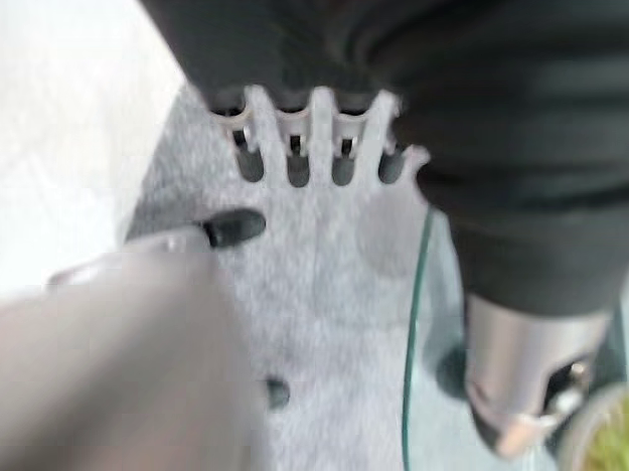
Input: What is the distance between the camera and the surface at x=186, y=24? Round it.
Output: 0.07m.
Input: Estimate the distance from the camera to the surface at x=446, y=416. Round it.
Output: 0.74m.
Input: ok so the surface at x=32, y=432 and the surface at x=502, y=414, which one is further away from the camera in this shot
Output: The surface at x=32, y=432.
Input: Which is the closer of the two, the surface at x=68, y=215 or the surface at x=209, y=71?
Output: The surface at x=209, y=71.
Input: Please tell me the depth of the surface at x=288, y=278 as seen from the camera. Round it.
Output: 0.64m.
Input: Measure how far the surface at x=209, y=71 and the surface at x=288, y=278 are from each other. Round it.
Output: 0.58m.
